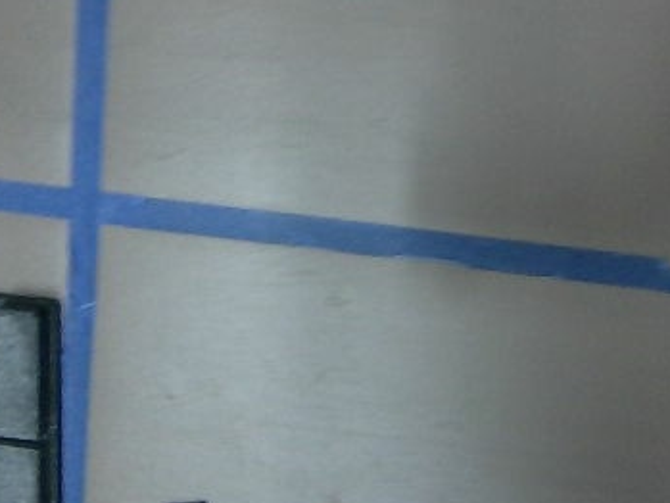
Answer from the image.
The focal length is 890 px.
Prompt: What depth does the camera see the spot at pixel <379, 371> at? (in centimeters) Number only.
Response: 31.2

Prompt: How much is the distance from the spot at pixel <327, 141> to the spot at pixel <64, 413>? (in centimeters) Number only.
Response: 14.0

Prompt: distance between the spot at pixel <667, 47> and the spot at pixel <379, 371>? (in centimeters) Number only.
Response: 14.5

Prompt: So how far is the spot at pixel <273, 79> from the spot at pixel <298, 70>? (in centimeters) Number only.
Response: 0.9

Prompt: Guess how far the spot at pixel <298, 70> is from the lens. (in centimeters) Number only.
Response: 29.2

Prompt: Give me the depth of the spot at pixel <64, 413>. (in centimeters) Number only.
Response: 33.6

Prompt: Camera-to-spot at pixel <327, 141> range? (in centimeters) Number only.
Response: 29.6

